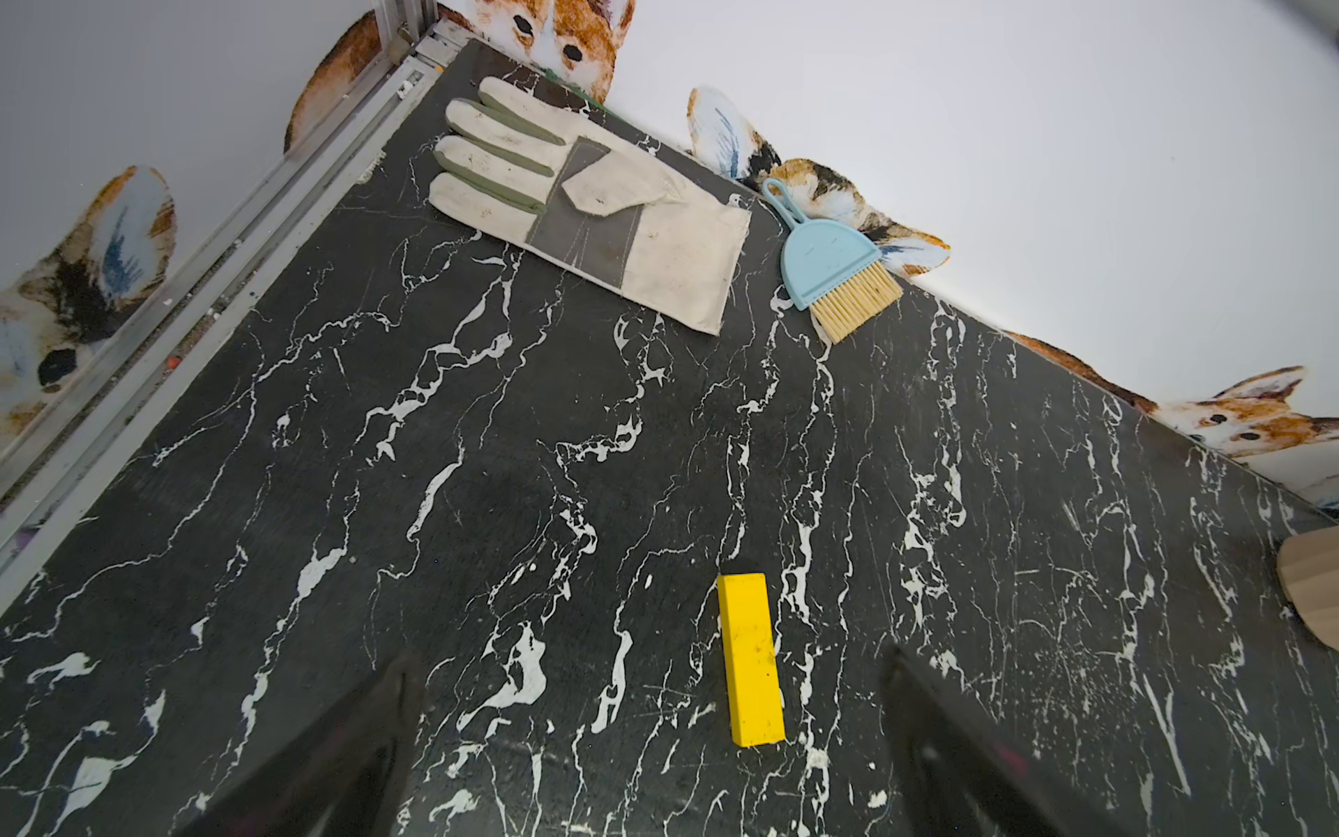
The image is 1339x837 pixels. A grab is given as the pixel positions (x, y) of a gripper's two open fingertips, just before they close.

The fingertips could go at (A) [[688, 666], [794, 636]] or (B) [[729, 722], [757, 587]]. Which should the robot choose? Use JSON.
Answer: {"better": "A", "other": "too_narrow"}

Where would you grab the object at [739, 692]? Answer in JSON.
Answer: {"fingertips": [[707, 658], [780, 649]]}

